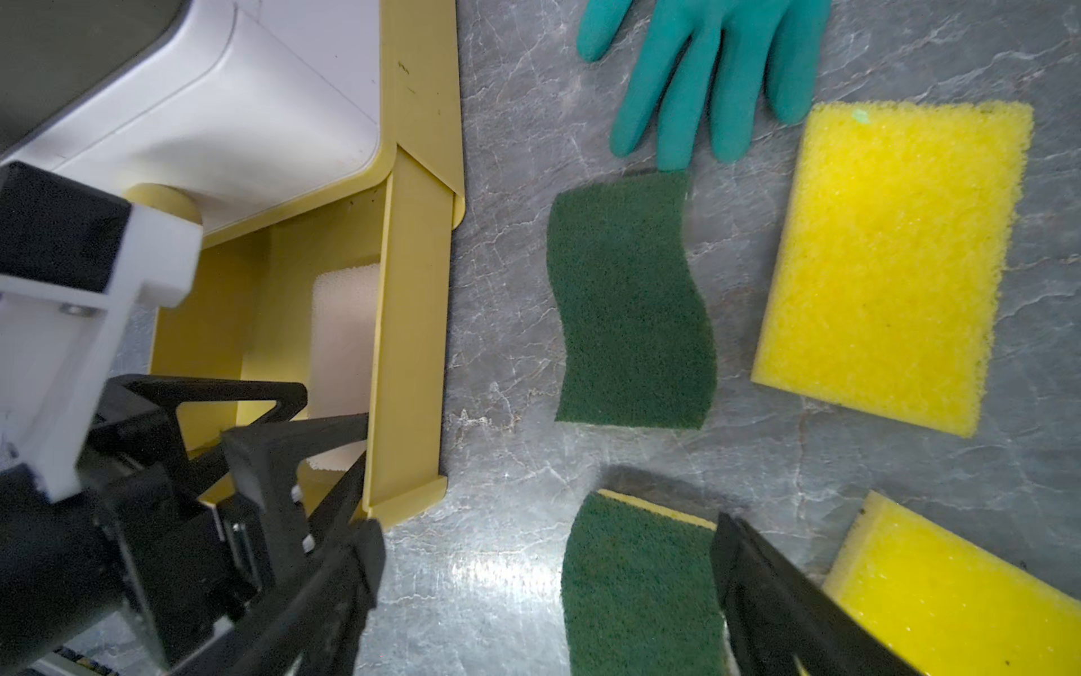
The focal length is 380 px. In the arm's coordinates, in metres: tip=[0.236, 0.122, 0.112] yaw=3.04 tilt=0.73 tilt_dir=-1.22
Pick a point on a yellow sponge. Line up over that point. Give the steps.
Yellow sponge: pixel (906, 191)
Going straight down, the gripper lands at: (618, 475)
Error right in the picture ≈ 0.118 m
Error up in the picture ≈ 0.110 m
Picture right, in the arm's axes = (cos(yaw), sin(yaw)) = (cos(3.04), sin(3.04)) = (-0.995, 0.101)
Picture up, in the arm's axes = (-sin(yaw), cos(yaw)) = (-0.101, -0.995)
Move = error right × picture right + error up × picture up = 0.118 × (-0.995, 0.101) + 0.110 × (-0.101, -0.995) = (-0.129, -0.098) m
New position = tip + move = (0.236, 0.122) + (-0.129, -0.098) = (0.107, 0.024) m
Distance to move = √((-0.129)² + (-0.098)²) = 0.162 m
Already lined up (within 0.02 m)? 0.162 ≥ 0.02, so no
